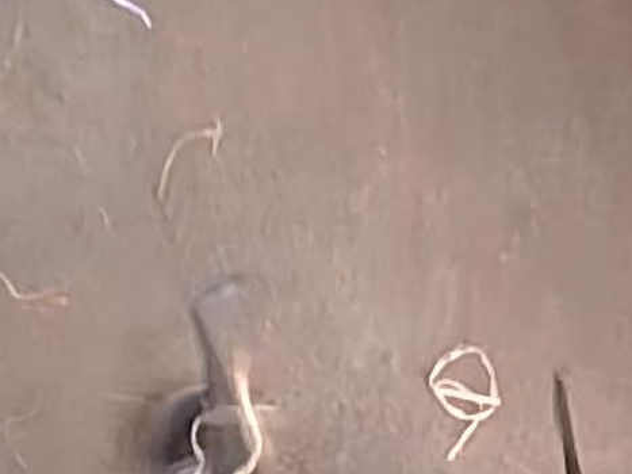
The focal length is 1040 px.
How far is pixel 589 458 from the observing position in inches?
44.55

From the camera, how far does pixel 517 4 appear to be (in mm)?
1138

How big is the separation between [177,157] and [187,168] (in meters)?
0.02

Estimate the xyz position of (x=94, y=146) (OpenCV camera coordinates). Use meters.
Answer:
(-0.256, -0.103, 1.198)

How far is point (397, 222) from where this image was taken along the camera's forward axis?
116.4 centimetres

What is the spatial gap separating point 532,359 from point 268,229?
32.9 cm

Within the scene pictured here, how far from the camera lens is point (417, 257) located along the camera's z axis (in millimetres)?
1162

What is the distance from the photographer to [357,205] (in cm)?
116.7

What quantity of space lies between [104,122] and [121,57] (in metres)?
0.08

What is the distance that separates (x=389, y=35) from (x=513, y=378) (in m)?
0.40

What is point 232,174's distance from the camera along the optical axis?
118.1 centimetres

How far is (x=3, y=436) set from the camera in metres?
1.22

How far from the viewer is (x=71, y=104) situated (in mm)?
1200

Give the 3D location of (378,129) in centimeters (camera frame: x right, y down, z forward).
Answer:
(6.9, -11.9, 115.9)

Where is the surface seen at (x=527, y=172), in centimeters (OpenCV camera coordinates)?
(23.1, -7.0, 114.8)

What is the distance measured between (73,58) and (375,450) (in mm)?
565

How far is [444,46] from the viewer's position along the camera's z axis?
114.8 centimetres

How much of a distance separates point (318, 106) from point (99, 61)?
10.29 inches
